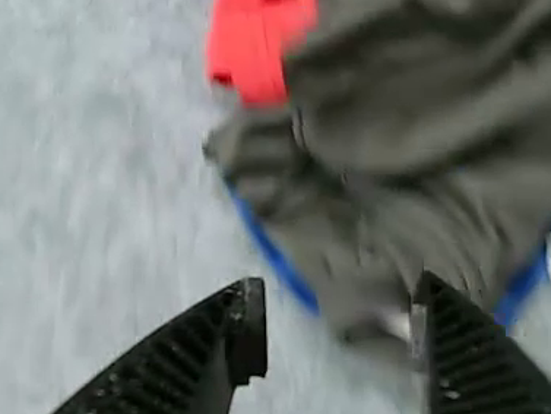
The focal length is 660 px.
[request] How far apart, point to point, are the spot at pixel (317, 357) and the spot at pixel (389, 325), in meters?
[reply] about 0.033 m
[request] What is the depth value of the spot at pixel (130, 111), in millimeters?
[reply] about 311 mm
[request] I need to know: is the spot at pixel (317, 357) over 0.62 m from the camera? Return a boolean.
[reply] false
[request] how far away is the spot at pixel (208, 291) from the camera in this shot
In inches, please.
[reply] about 11.1 in
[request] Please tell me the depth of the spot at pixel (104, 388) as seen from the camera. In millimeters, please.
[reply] about 99 mm
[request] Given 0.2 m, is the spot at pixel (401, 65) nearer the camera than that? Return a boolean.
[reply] false
